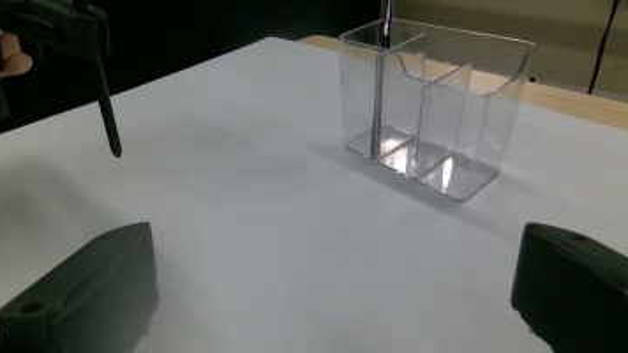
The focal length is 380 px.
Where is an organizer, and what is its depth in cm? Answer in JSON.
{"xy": [433, 106], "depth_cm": 25.9}
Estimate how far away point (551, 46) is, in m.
1.251
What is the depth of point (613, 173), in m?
0.289
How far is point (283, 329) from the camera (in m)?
0.222
